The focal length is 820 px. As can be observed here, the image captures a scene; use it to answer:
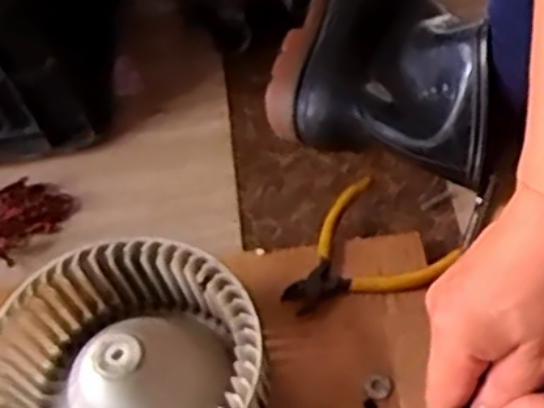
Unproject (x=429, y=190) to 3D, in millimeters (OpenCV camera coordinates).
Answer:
(114, -10, 583)

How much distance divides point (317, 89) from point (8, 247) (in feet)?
0.79

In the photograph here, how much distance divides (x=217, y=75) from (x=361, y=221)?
0.20 meters

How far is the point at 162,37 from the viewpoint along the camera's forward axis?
0.75m

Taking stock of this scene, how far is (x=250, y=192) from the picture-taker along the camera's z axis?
2.014ft

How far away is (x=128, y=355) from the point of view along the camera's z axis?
43.7cm

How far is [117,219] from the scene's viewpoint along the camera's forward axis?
0.62 meters

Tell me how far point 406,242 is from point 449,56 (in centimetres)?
13.6

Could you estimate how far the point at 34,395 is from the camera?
19.50 inches

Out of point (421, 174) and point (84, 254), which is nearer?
point (84, 254)

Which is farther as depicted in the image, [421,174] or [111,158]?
[111,158]

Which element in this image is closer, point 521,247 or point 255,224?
point 521,247

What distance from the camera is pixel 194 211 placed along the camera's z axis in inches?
24.31

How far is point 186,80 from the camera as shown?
0.70 meters

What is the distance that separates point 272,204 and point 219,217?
4.0 cm

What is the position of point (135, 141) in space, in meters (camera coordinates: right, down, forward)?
(-0.103, -0.047, 0.664)

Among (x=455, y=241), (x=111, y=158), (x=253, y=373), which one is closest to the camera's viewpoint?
(x=253, y=373)

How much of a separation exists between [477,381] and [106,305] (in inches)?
10.02

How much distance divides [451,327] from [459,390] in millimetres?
32

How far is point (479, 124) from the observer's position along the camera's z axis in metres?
0.54

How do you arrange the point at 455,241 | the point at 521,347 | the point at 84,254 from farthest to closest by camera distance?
the point at 455,241, the point at 84,254, the point at 521,347

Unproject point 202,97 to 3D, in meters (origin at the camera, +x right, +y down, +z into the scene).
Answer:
(-0.054, -0.085, 0.685)

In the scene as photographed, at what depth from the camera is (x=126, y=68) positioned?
0.72m
